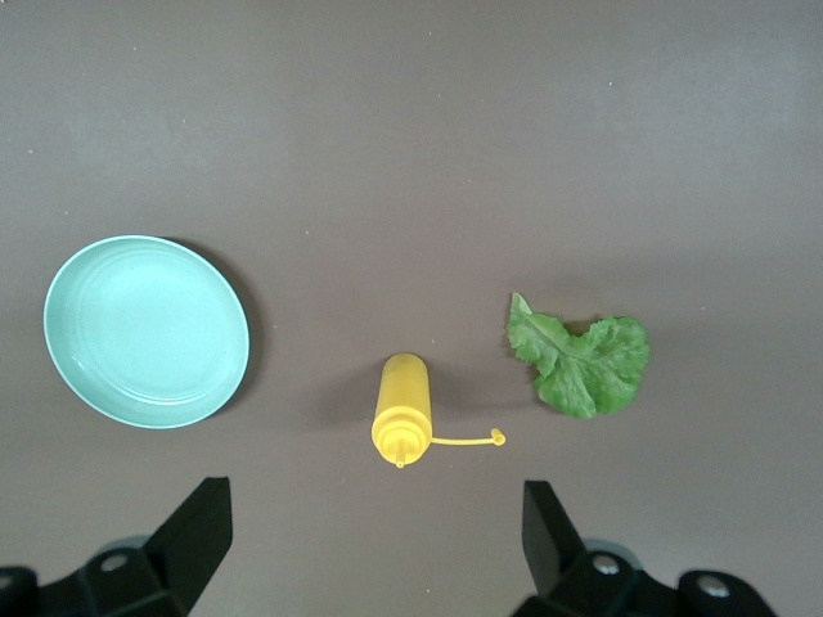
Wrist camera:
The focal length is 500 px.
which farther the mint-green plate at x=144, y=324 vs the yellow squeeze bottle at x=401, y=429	mint-green plate
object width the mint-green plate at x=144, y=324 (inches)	8
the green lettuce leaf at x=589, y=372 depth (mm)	515
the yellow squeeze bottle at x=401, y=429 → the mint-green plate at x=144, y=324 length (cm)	30
